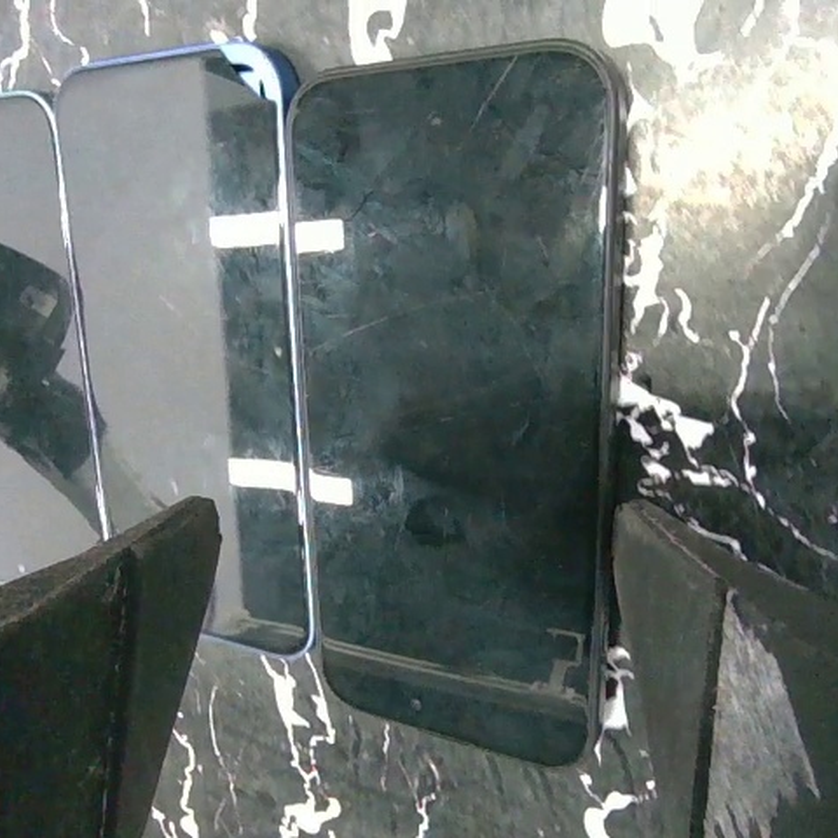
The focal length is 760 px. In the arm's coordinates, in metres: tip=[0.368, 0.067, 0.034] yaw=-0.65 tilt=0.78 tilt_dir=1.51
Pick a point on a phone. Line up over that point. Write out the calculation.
Phone: pixel (453, 147)
Spot straight below the gripper: (460, 486)
Offset right in the image ≈ -0.001 m
Offset up in the image ≈ 0.071 m
Image right, in the arm's axes = (cos(yaw), sin(yaw)) = (cos(-0.65), sin(-0.65)) = (0.796, -0.605)
Image up, in the arm's axes = (-sin(yaw), cos(yaw)) = (0.605, 0.796)
Move = offset right · image right + offset up · image up = -0.001 · (0.796, -0.605) + 0.071 · (0.605, 0.796) = (0.042, 0.057) m
Goal = tip + move = (0.368, 0.067) + (0.042, 0.057) = (0.410, 0.124) m
Distance to move = √(0.042² + 0.057²) = 0.071 m
Lined up to begin with (within 0.02 m)? 0.071 ≥ 0.02, so no
